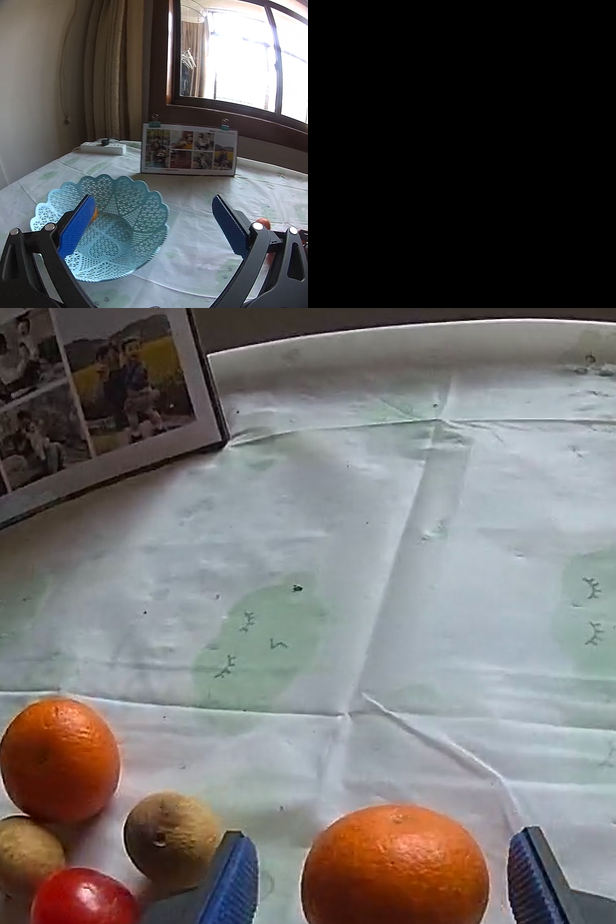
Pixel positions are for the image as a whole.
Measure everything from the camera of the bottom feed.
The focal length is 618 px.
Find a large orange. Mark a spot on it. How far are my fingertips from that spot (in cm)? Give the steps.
Where the fingertips would meet: at (388, 855), depth ≈ 12.9 cm
Large orange: at (393, 884), depth ≈ 11.3 cm
Ahead = object depth − fingertip depth = 11.3 − 12.9 = -1.6 cm
Right of the fingertips ≈ 0.1 cm
Down from the fingertips ≈ 0.2 cm
Total distance = √(ahead² + right² + down²) = √((-1.6)² + 0.1² + 0.2²) = 1.6 cm
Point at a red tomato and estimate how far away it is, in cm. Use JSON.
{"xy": [83, 911], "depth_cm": 13.1}
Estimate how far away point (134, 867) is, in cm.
16.2
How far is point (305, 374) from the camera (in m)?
0.368
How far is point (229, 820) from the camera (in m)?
0.168
